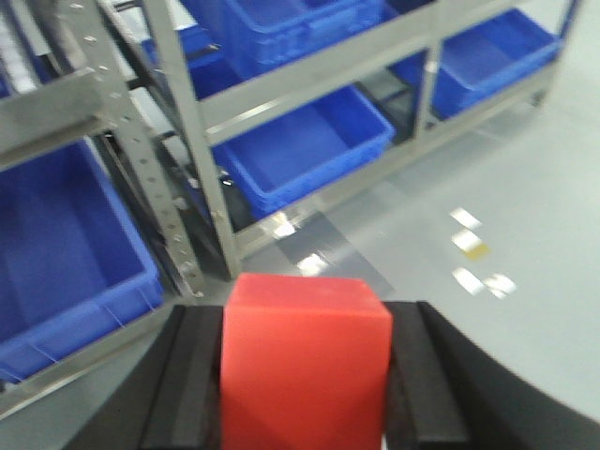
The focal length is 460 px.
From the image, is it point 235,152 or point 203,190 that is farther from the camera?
point 235,152

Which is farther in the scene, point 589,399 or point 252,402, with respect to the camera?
point 589,399

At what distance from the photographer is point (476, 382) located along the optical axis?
7.7 cm

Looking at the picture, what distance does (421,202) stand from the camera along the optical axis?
57.65 inches

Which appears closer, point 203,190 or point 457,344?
point 457,344

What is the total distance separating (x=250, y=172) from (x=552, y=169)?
1.008 metres

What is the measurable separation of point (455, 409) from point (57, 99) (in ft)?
2.323

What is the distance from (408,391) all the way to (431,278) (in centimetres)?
125.2

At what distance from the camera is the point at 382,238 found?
139.3 centimetres

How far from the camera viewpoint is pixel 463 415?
0.256 feet

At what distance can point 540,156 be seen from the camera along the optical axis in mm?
1566

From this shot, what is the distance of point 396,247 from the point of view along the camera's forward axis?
54.05 inches

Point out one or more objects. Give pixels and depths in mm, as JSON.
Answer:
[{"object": "shelf posts", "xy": [193, 142], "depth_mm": 867}, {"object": "red block", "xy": [306, 360], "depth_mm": 95}]

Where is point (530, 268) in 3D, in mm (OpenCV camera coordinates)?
(635, 163, 1282)

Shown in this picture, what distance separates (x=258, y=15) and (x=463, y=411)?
1137mm

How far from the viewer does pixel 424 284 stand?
1273 millimetres

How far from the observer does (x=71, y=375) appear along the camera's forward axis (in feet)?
3.561

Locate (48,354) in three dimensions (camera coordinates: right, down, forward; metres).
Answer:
(-0.527, 0.306, 0.983)
